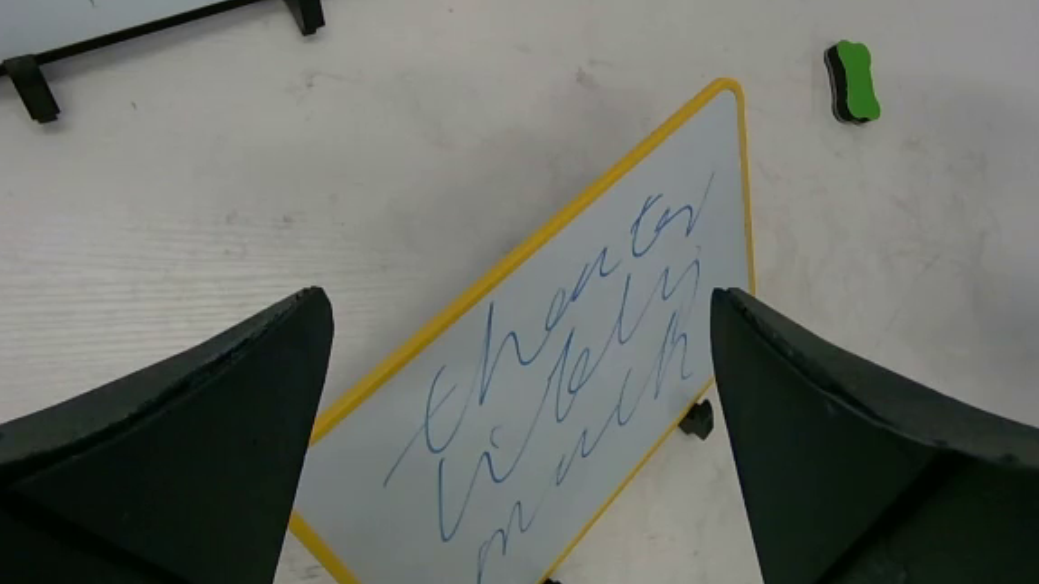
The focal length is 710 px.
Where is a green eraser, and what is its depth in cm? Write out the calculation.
Position in the image: (848, 60)
Opposite edges: (844, 40), (859, 122)
Size in the image = sqrt((859 - 844)^2 + (122 - 40)^2) = 83 px
True size: about 7.5 cm
Distance = focal length * true size / size in the image = 710 * 7.5 / 83 = 64.2 cm
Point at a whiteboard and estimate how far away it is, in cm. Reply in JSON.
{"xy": [459, 472], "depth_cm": 31.5}
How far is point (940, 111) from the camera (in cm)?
68.8
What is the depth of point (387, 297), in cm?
42.3
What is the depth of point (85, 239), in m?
0.363
